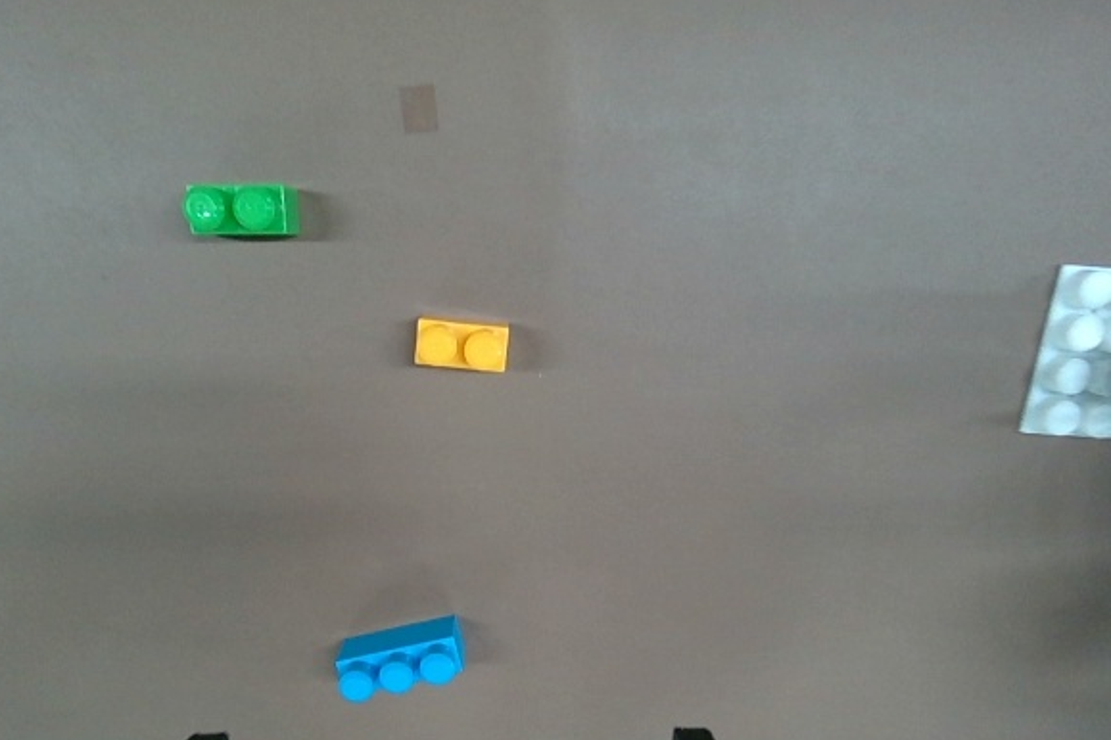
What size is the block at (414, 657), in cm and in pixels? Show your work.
Real span ≈ 9.8 cm
Opposite edges: (338, 674), (464, 646)
Span in pixels = √((464 - 338)² + (674 - 646)²) = 129 px
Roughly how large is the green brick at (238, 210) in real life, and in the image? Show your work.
Real span ≈ 7.1 cm
Opposite edges: (185, 210), (298, 210)
Span in pixels = 298 - 185 = 113 px
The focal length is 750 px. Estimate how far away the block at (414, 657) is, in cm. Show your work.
Depth = focal length × real span / span in pixels = 750 × 9.8 / 129 = 57.0 cm
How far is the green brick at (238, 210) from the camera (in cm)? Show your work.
Depth = focal length × real span / span in pixels = 750 × 7.1 / 113 = 47.1 cm
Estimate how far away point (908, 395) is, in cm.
56.4
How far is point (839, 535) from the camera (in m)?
0.594
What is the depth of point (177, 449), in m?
0.561
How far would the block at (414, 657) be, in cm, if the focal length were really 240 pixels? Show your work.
Depth = focal length × real span / span in pixels = 240 × 9.8 / 129 = 18.2 cm
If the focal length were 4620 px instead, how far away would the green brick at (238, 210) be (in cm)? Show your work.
Depth = focal length × real span / span in pixels = 4620 × 7.1 / 113 = 290.3 cm
